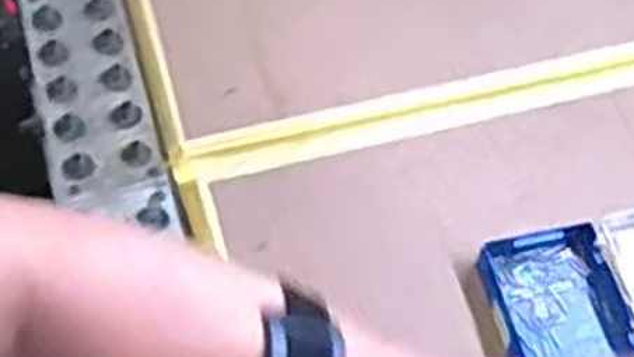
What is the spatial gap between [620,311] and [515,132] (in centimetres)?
15.0

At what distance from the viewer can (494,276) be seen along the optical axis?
27.25 inches

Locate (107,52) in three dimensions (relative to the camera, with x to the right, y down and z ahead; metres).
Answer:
(-0.159, -0.095, 0.799)

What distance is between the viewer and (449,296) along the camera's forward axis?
0.701 m

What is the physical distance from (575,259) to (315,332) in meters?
0.334

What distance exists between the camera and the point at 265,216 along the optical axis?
720mm

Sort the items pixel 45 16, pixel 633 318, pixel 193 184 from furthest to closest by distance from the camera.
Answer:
pixel 45 16
pixel 193 184
pixel 633 318

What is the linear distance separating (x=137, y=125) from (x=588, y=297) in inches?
13.29

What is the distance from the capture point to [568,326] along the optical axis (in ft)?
2.244

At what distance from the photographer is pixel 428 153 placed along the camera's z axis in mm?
745

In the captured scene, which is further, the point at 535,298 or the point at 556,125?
the point at 556,125

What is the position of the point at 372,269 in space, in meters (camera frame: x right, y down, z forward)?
(0.038, 0.061, 0.709)

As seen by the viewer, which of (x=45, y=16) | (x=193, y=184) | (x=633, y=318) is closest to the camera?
(x=633, y=318)

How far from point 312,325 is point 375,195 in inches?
12.19

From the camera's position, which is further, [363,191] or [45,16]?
[45,16]

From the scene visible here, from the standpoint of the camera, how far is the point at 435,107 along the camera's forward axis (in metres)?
0.772

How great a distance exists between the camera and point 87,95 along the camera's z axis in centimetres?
77.9

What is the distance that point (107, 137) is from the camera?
76.4cm

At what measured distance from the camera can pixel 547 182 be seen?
744 millimetres

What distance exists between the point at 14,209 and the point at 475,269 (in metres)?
0.393

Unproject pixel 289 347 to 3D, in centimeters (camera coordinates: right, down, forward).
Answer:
(-1.1, 6.7, 41.6)

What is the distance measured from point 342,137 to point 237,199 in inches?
3.70
